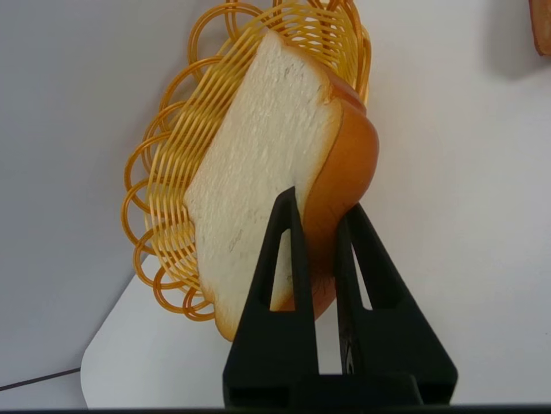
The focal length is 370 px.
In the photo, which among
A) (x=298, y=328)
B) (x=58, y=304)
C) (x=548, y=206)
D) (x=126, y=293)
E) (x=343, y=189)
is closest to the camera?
(x=298, y=328)

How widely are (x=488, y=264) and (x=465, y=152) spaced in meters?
0.054

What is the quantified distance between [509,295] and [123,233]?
26.8 centimetres

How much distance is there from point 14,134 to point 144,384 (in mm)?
209

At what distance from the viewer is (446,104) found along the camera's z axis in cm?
18.4

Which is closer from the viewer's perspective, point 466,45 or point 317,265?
point 317,265

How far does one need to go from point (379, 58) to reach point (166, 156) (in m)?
0.147

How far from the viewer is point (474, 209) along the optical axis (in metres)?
0.171

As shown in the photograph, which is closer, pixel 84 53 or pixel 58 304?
pixel 84 53

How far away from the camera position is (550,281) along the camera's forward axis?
15.0 cm

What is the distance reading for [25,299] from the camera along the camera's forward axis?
0.924 feet

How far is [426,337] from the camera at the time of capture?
86mm

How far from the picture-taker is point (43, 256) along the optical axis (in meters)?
0.270

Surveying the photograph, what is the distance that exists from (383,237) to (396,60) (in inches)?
3.84

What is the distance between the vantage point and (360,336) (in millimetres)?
88

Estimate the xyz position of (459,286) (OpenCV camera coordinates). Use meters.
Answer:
(0.087, 0.037, 0.171)

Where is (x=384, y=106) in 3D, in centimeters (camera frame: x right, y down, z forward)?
(6.1, -5.6, 20.4)

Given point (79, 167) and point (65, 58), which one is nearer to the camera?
point (65, 58)

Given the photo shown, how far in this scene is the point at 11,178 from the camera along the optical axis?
8.84 inches

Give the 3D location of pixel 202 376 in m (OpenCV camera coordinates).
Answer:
(-0.052, 0.120, 0.262)

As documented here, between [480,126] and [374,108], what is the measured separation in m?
0.057

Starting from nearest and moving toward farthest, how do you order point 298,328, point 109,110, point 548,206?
point 298,328 < point 548,206 < point 109,110

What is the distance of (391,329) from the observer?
89 mm
